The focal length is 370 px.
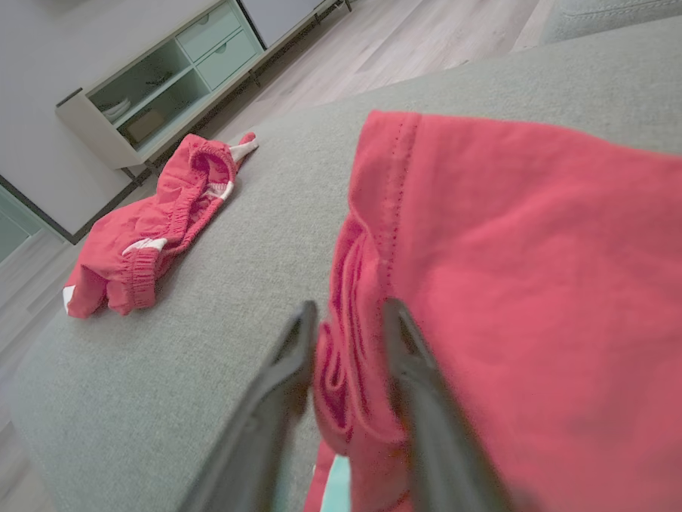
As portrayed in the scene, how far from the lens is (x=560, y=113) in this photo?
214mm

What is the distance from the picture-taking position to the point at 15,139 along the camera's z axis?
167.4 centimetres

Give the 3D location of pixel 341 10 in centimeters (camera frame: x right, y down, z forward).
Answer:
(0.3, -182.8, 288.1)

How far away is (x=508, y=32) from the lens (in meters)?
1.268

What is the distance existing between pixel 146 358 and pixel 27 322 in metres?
1.729

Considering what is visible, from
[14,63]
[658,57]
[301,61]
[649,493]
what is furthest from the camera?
[301,61]

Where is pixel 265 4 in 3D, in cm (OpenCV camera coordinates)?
(-42.0, -140.7, 215.7)

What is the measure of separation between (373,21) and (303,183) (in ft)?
7.618

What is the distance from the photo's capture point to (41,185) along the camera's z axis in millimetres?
1767

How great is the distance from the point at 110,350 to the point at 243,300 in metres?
0.124

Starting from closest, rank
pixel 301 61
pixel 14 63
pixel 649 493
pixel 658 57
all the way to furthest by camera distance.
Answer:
pixel 649 493, pixel 658 57, pixel 14 63, pixel 301 61

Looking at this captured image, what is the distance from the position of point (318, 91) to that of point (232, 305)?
5.682ft

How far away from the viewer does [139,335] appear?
0.265 m

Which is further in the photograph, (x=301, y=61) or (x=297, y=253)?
(x=301, y=61)

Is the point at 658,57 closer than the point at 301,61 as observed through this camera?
Yes

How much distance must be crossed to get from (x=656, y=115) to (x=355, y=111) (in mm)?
253

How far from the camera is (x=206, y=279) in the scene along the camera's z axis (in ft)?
0.903

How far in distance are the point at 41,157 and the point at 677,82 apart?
2251 mm

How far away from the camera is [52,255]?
195.9 cm

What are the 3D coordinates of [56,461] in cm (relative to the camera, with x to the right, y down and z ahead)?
(-17.8, 12.8, 21.9)

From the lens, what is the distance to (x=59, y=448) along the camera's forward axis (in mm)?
226

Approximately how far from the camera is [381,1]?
2.489 meters

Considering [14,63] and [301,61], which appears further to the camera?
[301,61]
